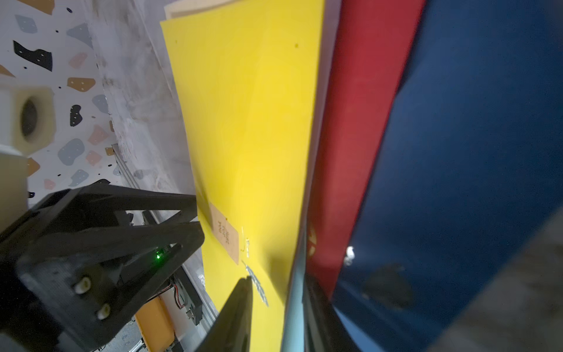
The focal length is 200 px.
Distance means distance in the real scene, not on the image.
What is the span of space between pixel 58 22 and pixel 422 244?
547mm

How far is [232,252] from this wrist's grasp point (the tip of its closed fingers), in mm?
46

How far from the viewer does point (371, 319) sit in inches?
3.15

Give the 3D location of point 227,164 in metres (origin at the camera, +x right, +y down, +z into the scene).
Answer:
(-0.027, -0.005, 0.107)

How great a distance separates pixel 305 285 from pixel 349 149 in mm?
61

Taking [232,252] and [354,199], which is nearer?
[354,199]

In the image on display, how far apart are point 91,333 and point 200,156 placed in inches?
4.12

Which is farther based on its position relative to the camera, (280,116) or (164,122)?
(164,122)

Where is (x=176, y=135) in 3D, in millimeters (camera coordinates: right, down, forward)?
(-88, -32, 173)

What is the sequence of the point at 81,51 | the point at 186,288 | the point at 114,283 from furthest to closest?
the point at 81,51 > the point at 186,288 > the point at 114,283

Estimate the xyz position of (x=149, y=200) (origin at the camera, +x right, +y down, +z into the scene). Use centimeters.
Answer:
(-9.5, 1.8, 14.6)

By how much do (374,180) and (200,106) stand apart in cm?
9.9

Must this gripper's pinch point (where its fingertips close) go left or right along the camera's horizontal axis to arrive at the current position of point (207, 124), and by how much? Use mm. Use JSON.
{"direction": "left", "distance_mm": 40}

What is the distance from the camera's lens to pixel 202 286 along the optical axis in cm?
25.1

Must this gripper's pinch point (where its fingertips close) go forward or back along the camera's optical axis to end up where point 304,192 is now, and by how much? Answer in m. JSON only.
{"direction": "back", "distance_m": 0.022}

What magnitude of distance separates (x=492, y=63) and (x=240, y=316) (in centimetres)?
9.6

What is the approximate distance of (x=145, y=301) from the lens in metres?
0.119

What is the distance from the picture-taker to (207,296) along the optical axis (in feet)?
0.821

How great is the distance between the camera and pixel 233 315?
70 millimetres

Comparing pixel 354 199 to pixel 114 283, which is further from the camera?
pixel 114 283

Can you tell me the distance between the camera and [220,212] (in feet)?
0.418

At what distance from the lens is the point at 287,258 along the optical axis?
0.286ft

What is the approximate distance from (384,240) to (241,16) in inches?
3.53

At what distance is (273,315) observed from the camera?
107 millimetres

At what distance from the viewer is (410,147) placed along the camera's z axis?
0.054 m

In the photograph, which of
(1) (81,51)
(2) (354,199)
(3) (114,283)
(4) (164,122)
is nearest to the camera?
(2) (354,199)

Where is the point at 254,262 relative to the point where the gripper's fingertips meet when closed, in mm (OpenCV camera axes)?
(-13, -6, 14)
